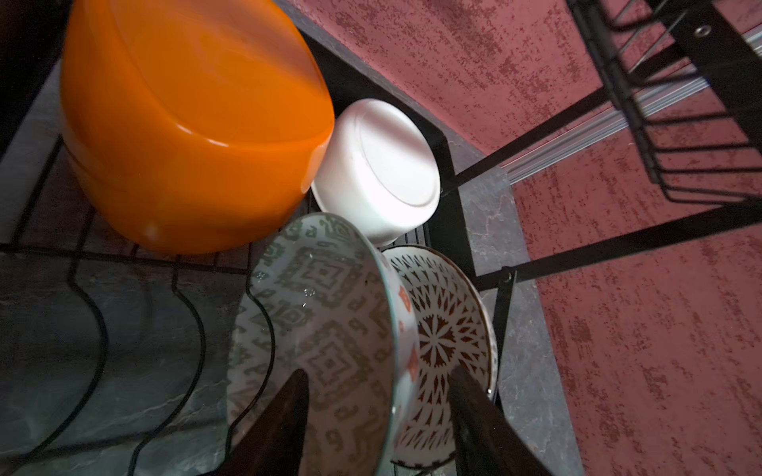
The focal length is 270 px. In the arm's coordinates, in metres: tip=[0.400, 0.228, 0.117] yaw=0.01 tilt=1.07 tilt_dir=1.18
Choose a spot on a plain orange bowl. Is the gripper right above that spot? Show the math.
Plain orange bowl: pixel (197, 106)
Going straight down, the gripper lands at: (274, 382)
Gap right in the image ≈ -0.074 m
Gap up in the image ≈ 0.079 m
Image right, in the arm's axes = (cos(yaw), sin(yaw)) = (cos(0.01), sin(0.01)) = (1.000, 0.010)
Image up, in the arm's axes = (-sin(yaw), cos(yaw)) = (-0.010, 1.000)
Move = gap right × image right + gap up × image up = -0.074 × (1.000, 0.010) + 0.079 × (-0.010, 1.000) = (-0.075, 0.078) m
Target = tip + move = (0.400, 0.228) + (-0.075, 0.078) = (0.325, 0.306) m
Length of the move = √((-0.075)² + 0.078²) = 0.108 m
Lined up (within 0.02 m)? 0.108 ≥ 0.02, so no
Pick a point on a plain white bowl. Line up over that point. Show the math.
Plain white bowl: pixel (377, 179)
Going straight down, the gripper lands at: (274, 382)
Gap right in the image ≈ 0.023 m
Gap up in the image ≈ 0.111 m
Image right, in the arm's axes = (cos(yaw), sin(yaw)) = (cos(0.01), sin(0.01)) = (1.000, 0.010)
Image up, in the arm's axes = (-sin(yaw), cos(yaw)) = (-0.010, 1.000)
Move = gap right × image right + gap up × image up = 0.023 × (1.000, 0.010) + 0.111 × (-0.010, 1.000) = (0.022, 0.111) m
Target = tip + move = (0.400, 0.228) + (0.022, 0.111) = (0.422, 0.339) m
Length of the move = √(0.022² + 0.111²) = 0.113 m
Already lined up (within 0.02 m)? 0.113 ≥ 0.02, so no
